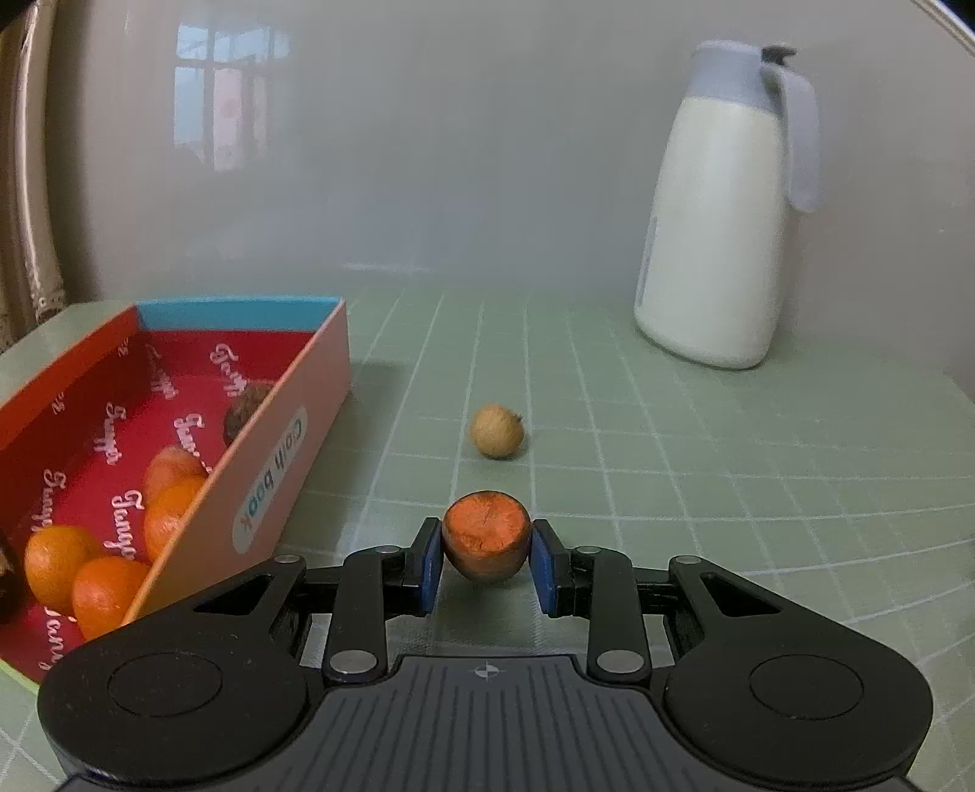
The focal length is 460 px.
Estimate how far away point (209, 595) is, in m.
0.07
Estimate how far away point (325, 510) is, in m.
0.20
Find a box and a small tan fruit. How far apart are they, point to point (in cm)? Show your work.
Box: at (157, 378), depth: about 26.8 cm
Small tan fruit: at (495, 427), depth: about 22.0 cm
Difference across the image: about 24.7 cm
Depth difference = 26.8 - 22.0 = 4.8 cm
Distance = sqrt(difference across the image^2 + depth difference^2) = sqrt(24.7^2 + 4.8^2) = 25.2 cm
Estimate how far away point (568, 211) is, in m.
0.41
